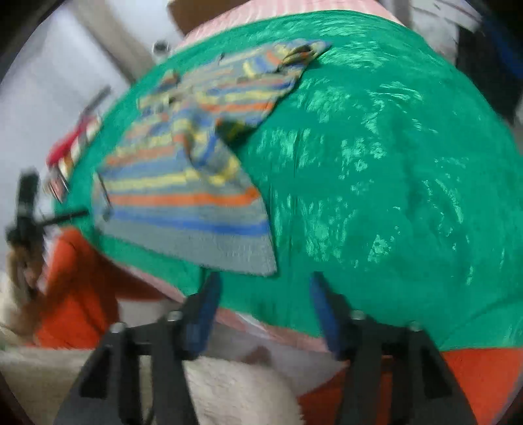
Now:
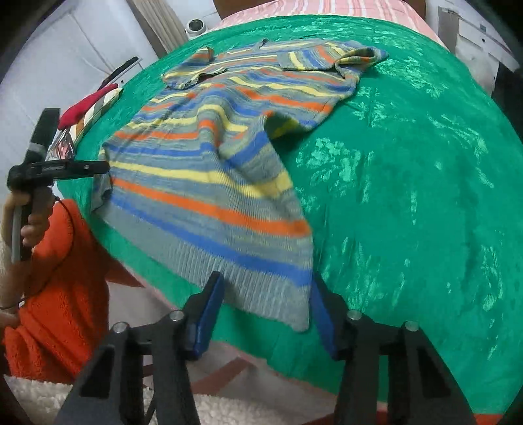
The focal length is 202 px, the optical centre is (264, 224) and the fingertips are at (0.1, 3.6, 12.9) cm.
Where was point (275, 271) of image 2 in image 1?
[240, 232]
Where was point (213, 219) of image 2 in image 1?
[191, 204]
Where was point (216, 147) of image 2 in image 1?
[188, 154]
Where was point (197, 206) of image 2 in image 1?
[179, 198]
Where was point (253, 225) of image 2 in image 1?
[219, 200]
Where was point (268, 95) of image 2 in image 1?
[224, 105]
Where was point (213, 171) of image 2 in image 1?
[188, 171]
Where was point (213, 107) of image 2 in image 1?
[183, 123]
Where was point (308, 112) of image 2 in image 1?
[255, 112]
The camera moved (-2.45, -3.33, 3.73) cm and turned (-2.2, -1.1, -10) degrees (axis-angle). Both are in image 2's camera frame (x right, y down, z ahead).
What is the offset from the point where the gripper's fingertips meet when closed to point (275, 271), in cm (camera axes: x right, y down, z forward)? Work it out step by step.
Match in image 1: (240, 232)
Lens distortion: small
Without the rotation = (240, 232) rotated by (2.2, 1.1, 10) degrees = (244, 220)
Shift in y = 220 − 271 = -51 px
Pixels from centre = 220 − 224 = -4 px
Depth = (focal length × move down − pixels from centre × move ahead) ÷ shift = (202 × (-3.33) − (-4) × 3.73) ÷ (-51) = (-672.66 − (-14.92)) ÷ (-51) = -657.74 ÷ (-51) = 12.9 cm
Right of the camera = (x − centre x) × depth ÷ focal length = (275 − 264) × 12.9 ÷ 202 = 0.7 cm
Down from the camera = (y − centre y) × depth ÷ focal length = (271 − 224) × 12.9 ÷ 202 = 3.0 cm
From the fingertips = (right, down, depth) − fingertips = (0.7, 3.0, 12.9) − (0.1, 3.6, 12.9) = (0.6, -0.6, 0.0) cm
Between the fingers? yes
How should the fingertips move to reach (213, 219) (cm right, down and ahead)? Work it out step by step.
Match in image 1: (191, 204)
Lens distortion: too large to triangulate
Depth by eye ≈ 14.3 cm
Right of the camera = (x − centre x) × depth ÷ focal length = (213 − 264) × 14.3 ÷ 202 = -3.6 cm
Down from the camera = (y − centre y) × depth ÷ focal length = (219 − 224) × 14.3 ÷ 202 = -0.4 cm
From the fingertips = (right, down, depth) − fingertips = (-3.6, -0.4, 14.3) − (0.1, 3.6, 12.9) = (-3.7, -4.0, 1.4) cm
Between the fingers? no
